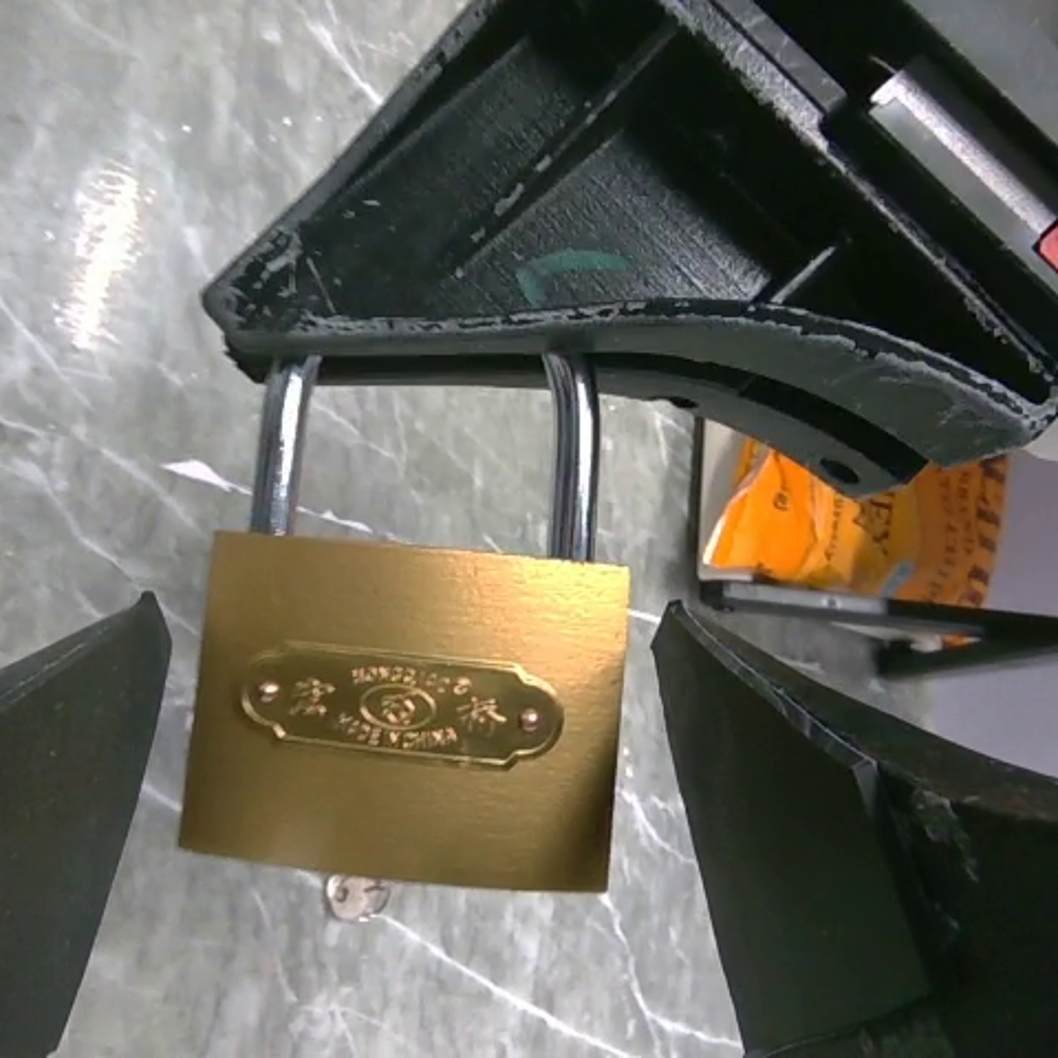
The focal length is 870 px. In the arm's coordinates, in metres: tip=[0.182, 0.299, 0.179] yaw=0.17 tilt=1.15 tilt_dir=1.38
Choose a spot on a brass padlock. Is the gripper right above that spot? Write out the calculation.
Brass padlock: pixel (408, 706)
Going straight down, the gripper lands at: (406, 631)
Offset right in the picture ~ -0.010 m
Offset up in the picture ~ -0.011 m
Picture right, in the arm's axes = (cos(yaw), sin(yaw)) = (cos(0.17), sin(0.17)) = (0.986, 0.169)
Picture up, in the arm's axes = (-sin(yaw), cos(yaw)) = (-0.169, 0.986)
Move = offset right * picture right + offset up * picture up = -0.010 * (0.986, 0.169) + (-0.011) * (-0.169, 0.986) = (-0.008, -0.013) m
Target = tip + move = (0.182, 0.299) + (-0.008, -0.013) = (0.174, 0.286) m
Length of the move = sqrt((-0.008)**2 + (-0.013)**2) = 0.015 m
Lined up (within 0.02 m)? 0.015 < 0.02, so yes
